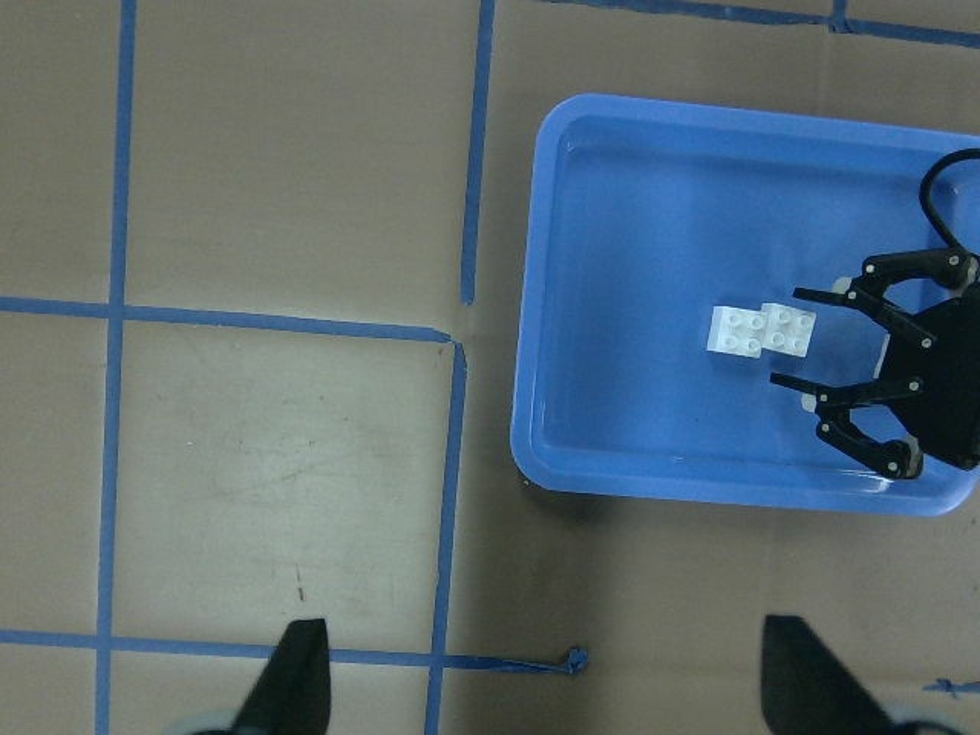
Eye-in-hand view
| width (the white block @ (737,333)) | 0.036 m |
